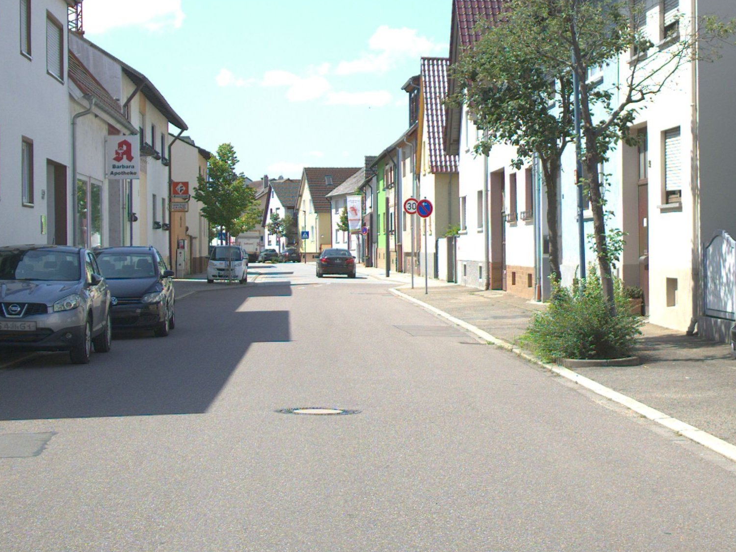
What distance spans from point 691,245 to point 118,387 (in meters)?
12.2

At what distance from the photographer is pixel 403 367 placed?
69.0 ft

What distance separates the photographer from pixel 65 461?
11774mm

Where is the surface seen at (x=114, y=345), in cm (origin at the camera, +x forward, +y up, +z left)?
(2509, -103, 380)

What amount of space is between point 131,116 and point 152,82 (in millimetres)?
9344

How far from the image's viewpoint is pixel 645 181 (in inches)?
1240

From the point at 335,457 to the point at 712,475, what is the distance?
2.59 metres

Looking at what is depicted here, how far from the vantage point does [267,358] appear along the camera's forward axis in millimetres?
22208

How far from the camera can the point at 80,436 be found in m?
13.4

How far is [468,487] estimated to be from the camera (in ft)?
34.3

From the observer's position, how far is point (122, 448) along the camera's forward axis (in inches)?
489

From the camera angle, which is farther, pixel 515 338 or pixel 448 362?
pixel 515 338

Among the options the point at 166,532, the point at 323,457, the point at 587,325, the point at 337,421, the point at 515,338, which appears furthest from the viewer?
the point at 515,338

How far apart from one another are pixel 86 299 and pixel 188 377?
10.5ft

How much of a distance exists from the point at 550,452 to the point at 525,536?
11.8ft

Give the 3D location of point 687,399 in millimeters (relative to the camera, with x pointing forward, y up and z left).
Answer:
(16471, -1198, -3134)

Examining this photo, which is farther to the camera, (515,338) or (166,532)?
(515,338)

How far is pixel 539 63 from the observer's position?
79.2ft

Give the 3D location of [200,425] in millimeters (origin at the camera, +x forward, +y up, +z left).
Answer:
(13989, -1243, 1393)

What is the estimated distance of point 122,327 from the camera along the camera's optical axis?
25.0 metres

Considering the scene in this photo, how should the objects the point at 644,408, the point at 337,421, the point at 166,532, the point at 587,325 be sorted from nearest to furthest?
the point at 166,532
the point at 337,421
the point at 644,408
the point at 587,325

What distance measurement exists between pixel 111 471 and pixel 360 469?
1662 millimetres

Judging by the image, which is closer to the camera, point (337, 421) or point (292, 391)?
point (337, 421)
